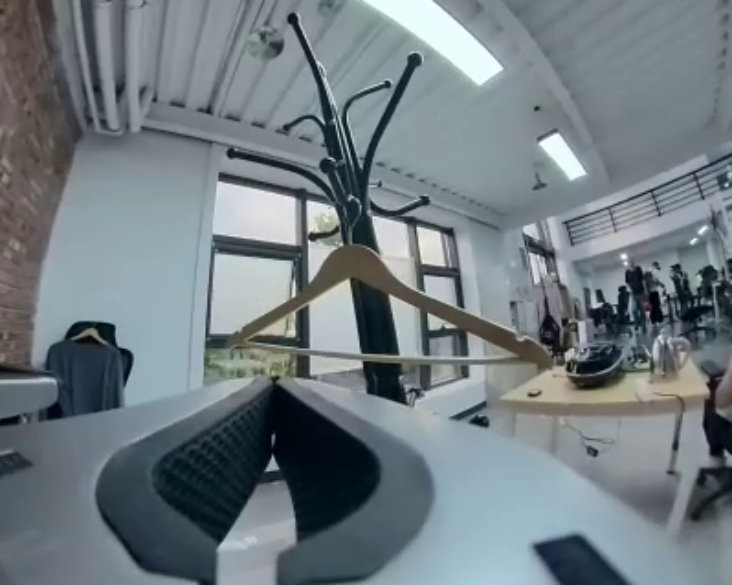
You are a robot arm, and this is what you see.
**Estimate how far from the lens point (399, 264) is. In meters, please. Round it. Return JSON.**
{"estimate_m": 3.5}

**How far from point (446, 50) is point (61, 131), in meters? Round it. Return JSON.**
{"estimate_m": 2.3}

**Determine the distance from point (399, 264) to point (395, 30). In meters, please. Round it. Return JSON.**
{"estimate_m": 2.5}

